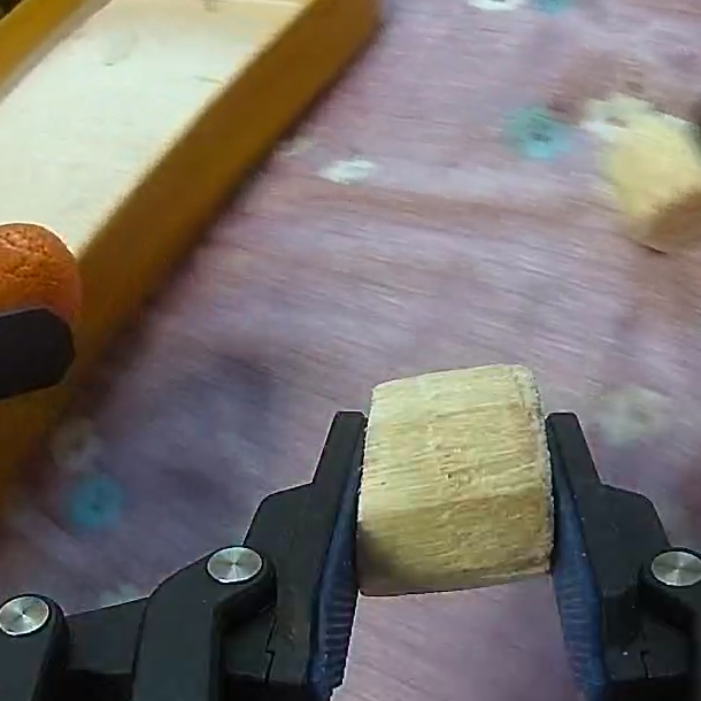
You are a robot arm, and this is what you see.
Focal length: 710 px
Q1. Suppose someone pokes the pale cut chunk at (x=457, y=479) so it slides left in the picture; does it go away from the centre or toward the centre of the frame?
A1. toward the centre

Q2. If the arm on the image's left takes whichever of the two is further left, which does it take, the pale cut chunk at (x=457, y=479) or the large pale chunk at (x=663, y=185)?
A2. the pale cut chunk

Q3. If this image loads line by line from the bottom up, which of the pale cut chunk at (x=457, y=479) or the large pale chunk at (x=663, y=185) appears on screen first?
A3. the pale cut chunk

